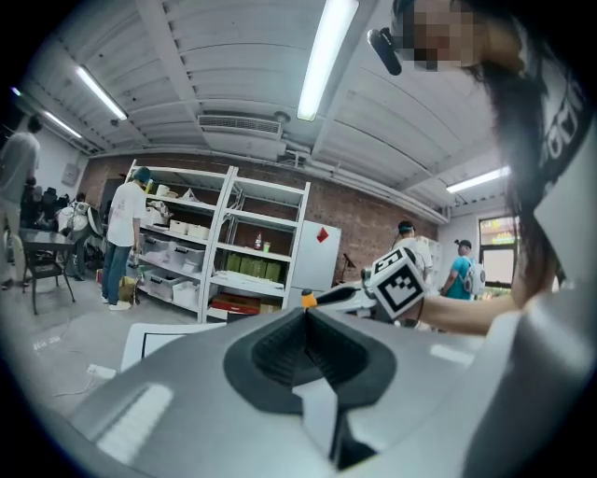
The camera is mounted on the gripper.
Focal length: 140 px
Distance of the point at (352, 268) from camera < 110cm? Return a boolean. False
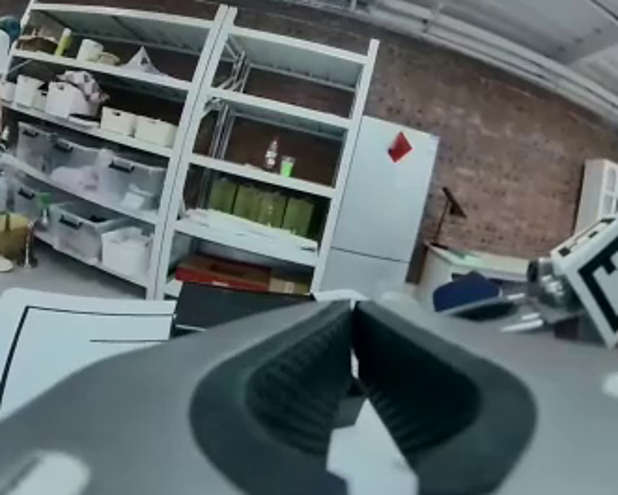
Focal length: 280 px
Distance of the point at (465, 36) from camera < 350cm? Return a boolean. True
